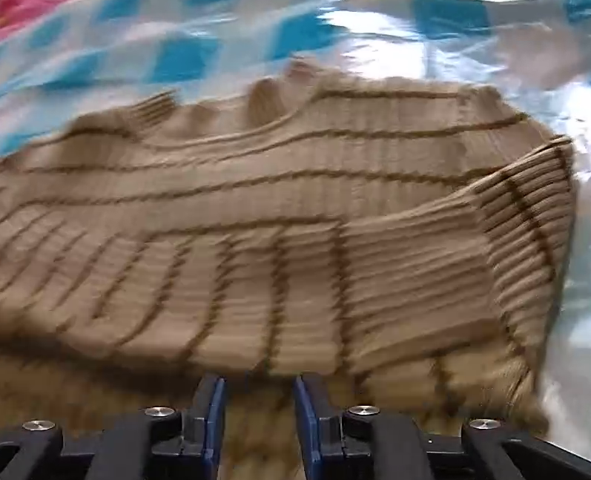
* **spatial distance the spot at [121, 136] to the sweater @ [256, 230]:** 14.6cm.
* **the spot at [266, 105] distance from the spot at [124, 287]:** 14.2cm.
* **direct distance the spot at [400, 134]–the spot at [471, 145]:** 3.8cm.
